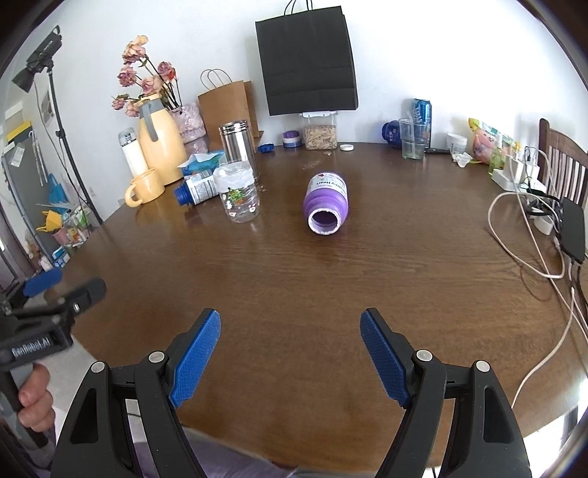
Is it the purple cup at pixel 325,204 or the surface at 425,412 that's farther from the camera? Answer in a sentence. The more distant is the purple cup at pixel 325,204.
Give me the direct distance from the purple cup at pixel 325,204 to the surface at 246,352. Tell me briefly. 0.192 meters
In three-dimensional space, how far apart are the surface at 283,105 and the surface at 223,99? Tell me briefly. About 0.238 meters, straight-line.
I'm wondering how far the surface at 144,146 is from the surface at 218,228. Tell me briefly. 0.459 meters
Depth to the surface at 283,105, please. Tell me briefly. 0.544 meters, roughly.
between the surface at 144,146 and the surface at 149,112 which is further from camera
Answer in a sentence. The surface at 144,146 is the farther one.
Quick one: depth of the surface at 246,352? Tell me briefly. Around 0.198 meters.
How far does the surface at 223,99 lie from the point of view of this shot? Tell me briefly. Estimated at 0.614 meters.
